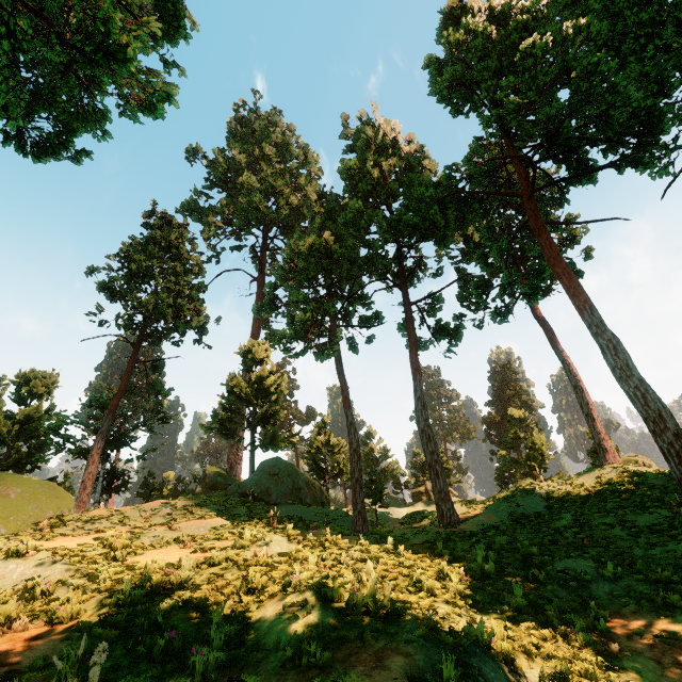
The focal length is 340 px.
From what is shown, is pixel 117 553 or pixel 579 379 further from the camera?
pixel 579 379

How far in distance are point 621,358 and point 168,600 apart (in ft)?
47.0

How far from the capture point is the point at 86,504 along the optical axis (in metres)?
23.0

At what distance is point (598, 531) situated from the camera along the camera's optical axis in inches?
467

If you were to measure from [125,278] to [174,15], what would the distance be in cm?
2459

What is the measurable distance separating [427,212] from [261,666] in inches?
757

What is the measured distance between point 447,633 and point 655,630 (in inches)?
206

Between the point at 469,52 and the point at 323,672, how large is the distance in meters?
26.4

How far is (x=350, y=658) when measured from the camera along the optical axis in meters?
4.68

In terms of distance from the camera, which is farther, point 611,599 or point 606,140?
point 606,140

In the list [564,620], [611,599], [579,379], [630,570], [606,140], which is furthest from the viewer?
[579,379]

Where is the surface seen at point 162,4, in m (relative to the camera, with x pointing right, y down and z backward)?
(-6.22, -11.72, -11.89)

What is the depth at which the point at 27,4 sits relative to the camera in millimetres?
8508

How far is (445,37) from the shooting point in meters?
15.5

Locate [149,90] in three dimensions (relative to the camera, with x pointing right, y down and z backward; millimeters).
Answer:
(-4641, -6089, -8273)

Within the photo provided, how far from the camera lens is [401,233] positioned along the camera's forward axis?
2058cm

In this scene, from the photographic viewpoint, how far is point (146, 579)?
23.4 ft

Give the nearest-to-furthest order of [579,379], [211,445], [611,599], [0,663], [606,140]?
[0,663]
[611,599]
[606,140]
[579,379]
[211,445]

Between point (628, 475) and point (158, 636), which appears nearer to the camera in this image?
point (158, 636)

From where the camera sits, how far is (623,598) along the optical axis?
26.9 feet

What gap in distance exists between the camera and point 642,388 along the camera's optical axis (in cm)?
1087

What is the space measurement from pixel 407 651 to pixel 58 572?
888cm

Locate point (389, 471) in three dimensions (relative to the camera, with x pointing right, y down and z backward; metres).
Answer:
(6.32, 17.01, -44.44)
